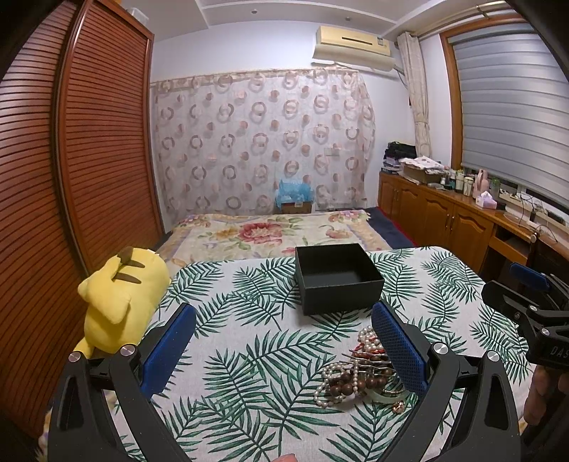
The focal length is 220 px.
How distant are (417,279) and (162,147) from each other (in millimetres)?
2367

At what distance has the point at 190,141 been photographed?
188.1 centimetres

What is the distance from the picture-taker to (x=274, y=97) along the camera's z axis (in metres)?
1.810

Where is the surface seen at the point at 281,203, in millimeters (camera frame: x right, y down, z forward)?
(-24, -380, 2114)

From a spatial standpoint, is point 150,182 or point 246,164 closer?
point 150,182

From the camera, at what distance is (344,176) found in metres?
2.185

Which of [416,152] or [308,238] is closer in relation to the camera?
[308,238]

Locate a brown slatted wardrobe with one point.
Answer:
(71, 178)

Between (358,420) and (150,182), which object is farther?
(150,182)

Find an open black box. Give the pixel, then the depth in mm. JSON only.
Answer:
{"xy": [336, 277], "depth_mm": 411}

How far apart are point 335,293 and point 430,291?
0.214 m

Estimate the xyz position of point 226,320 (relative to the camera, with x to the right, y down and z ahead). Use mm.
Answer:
(-90, 124, 321)

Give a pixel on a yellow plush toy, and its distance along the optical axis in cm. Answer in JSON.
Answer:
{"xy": [121, 299], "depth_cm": 43.6}

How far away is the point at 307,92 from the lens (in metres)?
1.813

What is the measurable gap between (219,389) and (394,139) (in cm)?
263.0

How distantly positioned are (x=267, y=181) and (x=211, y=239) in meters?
1.163

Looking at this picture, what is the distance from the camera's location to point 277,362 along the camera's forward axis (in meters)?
0.252

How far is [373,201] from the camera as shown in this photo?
2.351 meters

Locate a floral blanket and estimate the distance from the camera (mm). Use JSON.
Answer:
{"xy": [270, 231], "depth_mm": 1339}

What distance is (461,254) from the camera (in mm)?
1163

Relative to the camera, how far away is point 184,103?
1.700m
